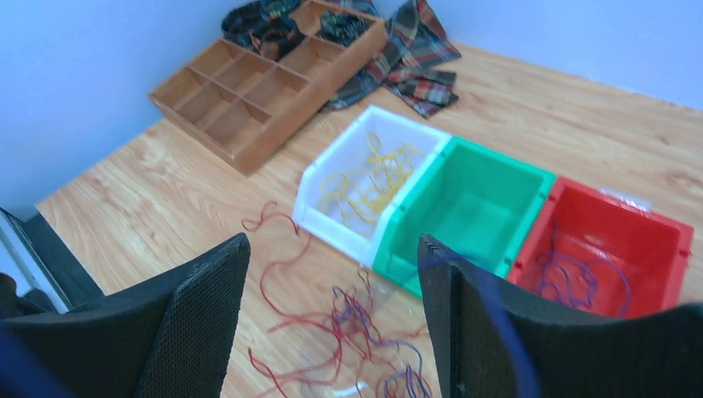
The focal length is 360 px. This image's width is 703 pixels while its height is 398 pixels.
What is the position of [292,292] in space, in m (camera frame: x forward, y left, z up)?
(0.417, 0.065, -0.111)

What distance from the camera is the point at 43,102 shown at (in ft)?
1.778

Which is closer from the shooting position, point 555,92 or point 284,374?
point 284,374

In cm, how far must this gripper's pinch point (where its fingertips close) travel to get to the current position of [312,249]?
30.5

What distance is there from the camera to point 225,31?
25.33 inches

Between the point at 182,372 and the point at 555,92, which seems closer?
the point at 182,372

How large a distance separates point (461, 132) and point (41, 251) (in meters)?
0.641

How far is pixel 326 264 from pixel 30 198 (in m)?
0.525

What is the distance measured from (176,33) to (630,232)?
0.742 meters

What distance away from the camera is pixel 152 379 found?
75 mm

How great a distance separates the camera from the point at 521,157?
19.60 inches

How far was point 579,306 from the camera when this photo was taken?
1.201 ft

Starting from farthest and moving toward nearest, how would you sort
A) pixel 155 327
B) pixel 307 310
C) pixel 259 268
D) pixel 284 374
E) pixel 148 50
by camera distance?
pixel 148 50
pixel 259 268
pixel 307 310
pixel 284 374
pixel 155 327

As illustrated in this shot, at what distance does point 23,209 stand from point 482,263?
0.708 m

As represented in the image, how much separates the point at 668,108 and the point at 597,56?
124mm

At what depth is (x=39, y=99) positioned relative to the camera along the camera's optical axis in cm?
53.7

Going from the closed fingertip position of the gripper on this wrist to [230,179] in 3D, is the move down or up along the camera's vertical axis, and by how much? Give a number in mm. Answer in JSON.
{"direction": "up", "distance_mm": 46}

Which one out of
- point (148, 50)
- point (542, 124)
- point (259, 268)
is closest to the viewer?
point (259, 268)

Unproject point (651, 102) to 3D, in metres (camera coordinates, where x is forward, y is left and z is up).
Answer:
(0.528, -0.454, 0.142)

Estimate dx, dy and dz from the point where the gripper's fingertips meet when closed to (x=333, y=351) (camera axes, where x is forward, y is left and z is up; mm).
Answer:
(222, 9, -142)

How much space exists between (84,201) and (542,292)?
0.647 m

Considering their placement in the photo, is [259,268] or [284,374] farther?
[259,268]

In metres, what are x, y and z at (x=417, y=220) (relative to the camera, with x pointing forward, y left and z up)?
(0.420, -0.081, -0.027)

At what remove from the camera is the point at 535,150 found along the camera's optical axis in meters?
0.501

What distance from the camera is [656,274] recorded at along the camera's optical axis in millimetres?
327

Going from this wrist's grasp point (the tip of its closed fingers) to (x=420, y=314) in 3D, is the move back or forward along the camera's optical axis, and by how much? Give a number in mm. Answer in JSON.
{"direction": "forward", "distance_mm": 234}

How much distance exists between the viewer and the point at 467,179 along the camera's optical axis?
0.452 meters
